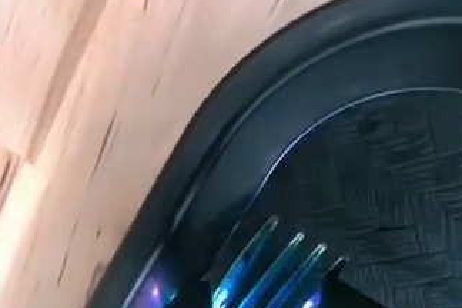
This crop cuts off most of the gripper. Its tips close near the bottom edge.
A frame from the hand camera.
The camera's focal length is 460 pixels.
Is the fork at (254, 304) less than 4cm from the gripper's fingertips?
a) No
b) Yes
b)
